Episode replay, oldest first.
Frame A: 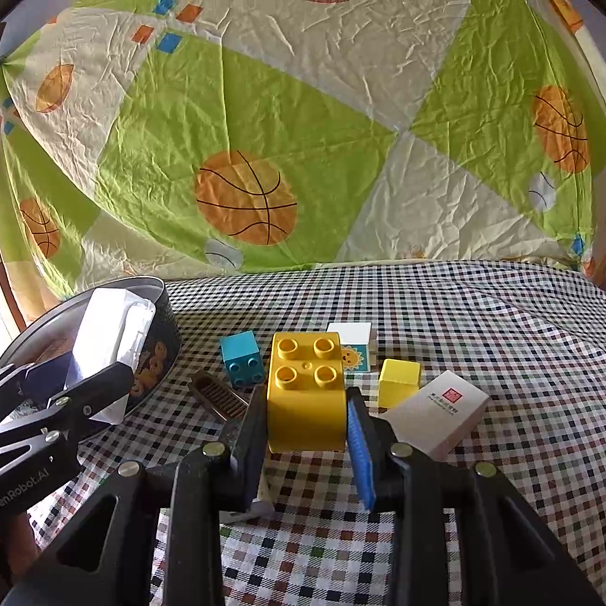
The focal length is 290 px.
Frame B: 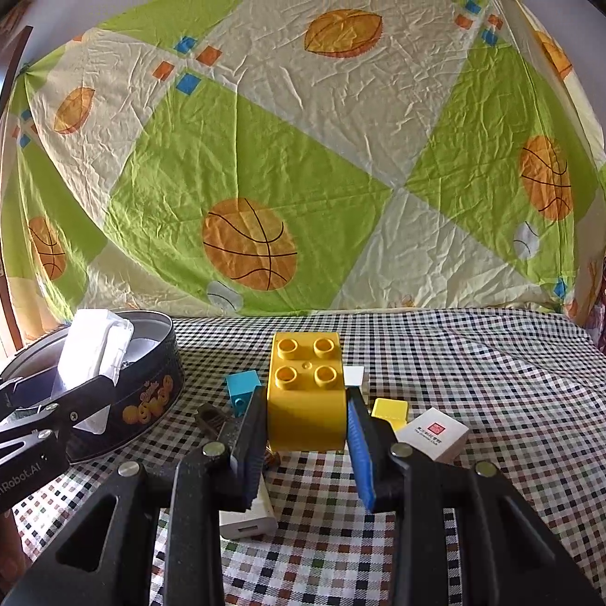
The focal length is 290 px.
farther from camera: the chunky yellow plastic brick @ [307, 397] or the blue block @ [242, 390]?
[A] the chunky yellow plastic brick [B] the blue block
B
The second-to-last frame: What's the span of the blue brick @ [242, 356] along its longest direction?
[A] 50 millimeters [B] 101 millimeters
A
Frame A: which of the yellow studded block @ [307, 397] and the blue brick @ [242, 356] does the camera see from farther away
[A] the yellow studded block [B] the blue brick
B
